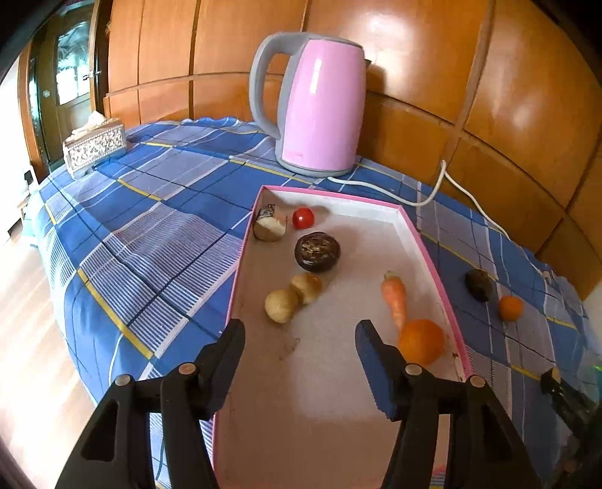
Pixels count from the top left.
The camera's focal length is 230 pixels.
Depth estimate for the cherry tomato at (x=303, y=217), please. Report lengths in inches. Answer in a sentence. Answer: The cherry tomato at (x=303, y=217) is at a depth of 9.8 in.
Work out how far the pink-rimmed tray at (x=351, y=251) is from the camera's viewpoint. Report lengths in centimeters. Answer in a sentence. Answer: Looking through the camera, the pink-rimmed tray at (x=351, y=251) is about 24.6 cm away.
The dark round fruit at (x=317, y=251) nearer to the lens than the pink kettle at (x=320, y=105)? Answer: Yes.
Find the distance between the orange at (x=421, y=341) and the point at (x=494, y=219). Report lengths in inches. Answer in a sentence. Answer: A string stretched from the orange at (x=421, y=341) to the point at (x=494, y=219) would measure 19.1 in.
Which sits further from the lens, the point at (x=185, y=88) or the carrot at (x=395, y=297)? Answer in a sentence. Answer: Between the carrot at (x=395, y=297) and the point at (x=185, y=88), the one lying at greater depth is the point at (x=185, y=88).
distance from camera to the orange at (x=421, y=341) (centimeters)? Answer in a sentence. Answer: From where the picture was taken, the orange at (x=421, y=341) is about 14.6 cm away.
